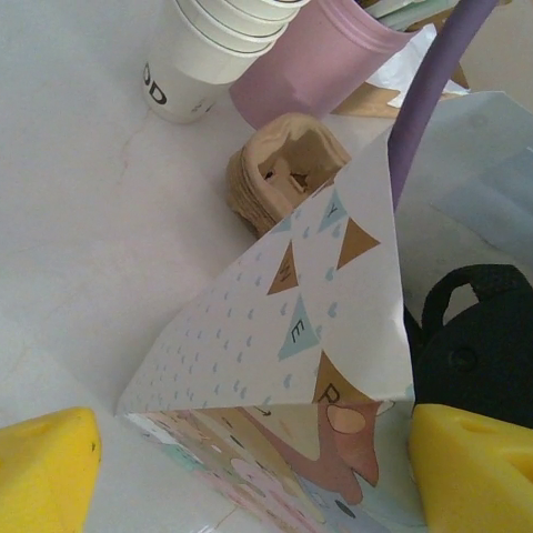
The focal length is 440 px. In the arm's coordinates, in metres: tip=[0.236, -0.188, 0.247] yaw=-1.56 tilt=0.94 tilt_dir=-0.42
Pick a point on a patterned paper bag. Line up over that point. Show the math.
Patterned paper bag: at (273, 388)
Where the gripper would land: (78, 436)
Offset right in the image ≈ 0.010 m
Offset up in the image ≈ 0.009 m
Image right, in the arm's axes = (cos(yaw), sin(yaw)) = (cos(-1.56), sin(-1.56)) = (0.011, -1.000)
Image up, in the arm's axes = (-sin(yaw), cos(yaw)) = (1.000, 0.011)
Move = offset right · image right + offset up · image up = 0.010 · (0.011, -1.000) + 0.009 · (1.000, 0.011) = (0.009, -0.010) m
Target = tip + move = (0.236, -0.188) + (0.009, -0.010) = (0.245, -0.198) m
Length of the move = √(0.009² + (-0.010)²) = 0.013 m
Lined up to begin with (within 0.02 m)? 0.013 < 0.02, so yes
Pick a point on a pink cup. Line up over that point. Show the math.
Pink cup: at (332, 47)
Where the gripper would land: (78, 436)
Offset right in the image ≈ 0.134 m
Offset up in the image ≈ 0.284 m
Image right, in the arm's axes = (cos(yaw), sin(yaw)) = (cos(-1.56), sin(-1.56)) = (0.011, -1.000)
Image up, in the arm's axes = (-sin(yaw), cos(yaw)) = (1.000, 0.011)
Move = offset right · image right + offset up · image up = 0.134 · (0.011, -1.000) + 0.284 · (1.000, 0.011) = (0.285, -0.131) m
Target = tip + move = (0.236, -0.188) + (0.285, -0.131) = (0.521, -0.319) m
Length of the move = √(0.285² + (-0.131)²) = 0.314 m
Lined up to begin with (within 0.02 m)? 0.314 ≥ 0.02, so no
